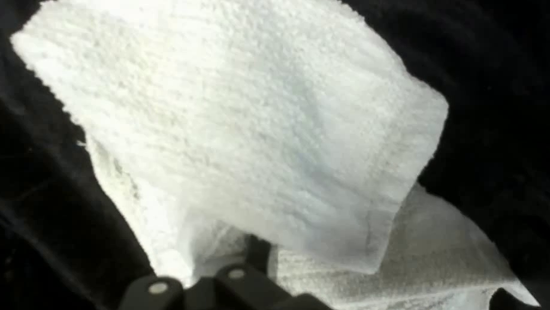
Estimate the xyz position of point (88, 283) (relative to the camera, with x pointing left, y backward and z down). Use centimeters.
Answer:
(8.4, -20.6, 5.8)

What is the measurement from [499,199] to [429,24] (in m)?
0.074

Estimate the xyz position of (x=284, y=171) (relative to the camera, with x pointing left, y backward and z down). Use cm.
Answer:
(-0.4, -14.9, 0.6)

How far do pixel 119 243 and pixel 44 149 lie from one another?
5.3cm

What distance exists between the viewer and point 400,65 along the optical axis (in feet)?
0.514

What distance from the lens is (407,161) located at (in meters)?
0.153

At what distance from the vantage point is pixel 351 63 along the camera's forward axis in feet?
0.508

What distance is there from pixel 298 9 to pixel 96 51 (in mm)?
68

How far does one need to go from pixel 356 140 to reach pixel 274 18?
0.168ft

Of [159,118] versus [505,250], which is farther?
[505,250]

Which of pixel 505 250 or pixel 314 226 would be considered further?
pixel 505 250

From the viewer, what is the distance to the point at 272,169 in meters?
0.149

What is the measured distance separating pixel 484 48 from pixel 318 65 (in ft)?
0.195

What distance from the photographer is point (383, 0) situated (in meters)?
0.154

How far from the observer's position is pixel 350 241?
0.151 meters

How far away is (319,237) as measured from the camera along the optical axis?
14.9 cm

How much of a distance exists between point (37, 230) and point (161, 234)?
0.218ft

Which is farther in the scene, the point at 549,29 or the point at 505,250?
the point at 505,250

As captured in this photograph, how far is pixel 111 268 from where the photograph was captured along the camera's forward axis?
209 millimetres

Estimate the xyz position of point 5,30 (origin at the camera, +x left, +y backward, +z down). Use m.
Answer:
(0.109, -0.192, -0.051)

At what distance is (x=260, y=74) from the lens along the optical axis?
15.1cm
